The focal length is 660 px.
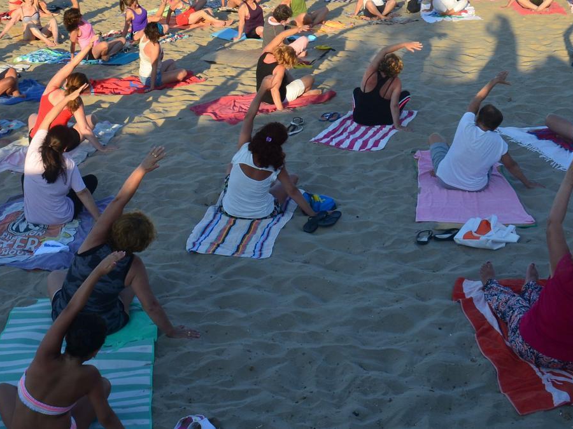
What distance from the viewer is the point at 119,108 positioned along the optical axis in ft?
29.6

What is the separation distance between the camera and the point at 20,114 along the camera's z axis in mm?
8917

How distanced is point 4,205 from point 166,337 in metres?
2.89

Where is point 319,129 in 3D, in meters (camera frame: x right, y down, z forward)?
(0.41, -1.03, 8.05)

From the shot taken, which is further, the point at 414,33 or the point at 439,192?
the point at 414,33

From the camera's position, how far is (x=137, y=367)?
14.0 feet

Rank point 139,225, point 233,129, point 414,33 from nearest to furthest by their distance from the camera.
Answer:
point 139,225, point 233,129, point 414,33

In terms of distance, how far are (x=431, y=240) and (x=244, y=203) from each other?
1.70 m

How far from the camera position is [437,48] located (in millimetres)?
10781

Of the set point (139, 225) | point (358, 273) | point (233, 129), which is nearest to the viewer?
point (139, 225)

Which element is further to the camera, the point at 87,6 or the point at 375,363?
the point at 87,6

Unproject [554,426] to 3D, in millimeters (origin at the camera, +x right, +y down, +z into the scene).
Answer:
(1483, 1172, 3626)

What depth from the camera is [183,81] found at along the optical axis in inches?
390

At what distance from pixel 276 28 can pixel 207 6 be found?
14.1ft

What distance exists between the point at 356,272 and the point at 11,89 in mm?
6421

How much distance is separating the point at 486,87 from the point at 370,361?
344cm

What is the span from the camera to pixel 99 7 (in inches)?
583

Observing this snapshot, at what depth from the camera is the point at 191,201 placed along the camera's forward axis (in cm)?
654

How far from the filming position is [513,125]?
307 inches

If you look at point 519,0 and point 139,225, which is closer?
point 139,225

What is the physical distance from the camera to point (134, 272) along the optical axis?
4349mm

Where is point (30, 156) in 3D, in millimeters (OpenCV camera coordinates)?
(-2268, -519, 5955)

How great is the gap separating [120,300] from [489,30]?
9.28 m
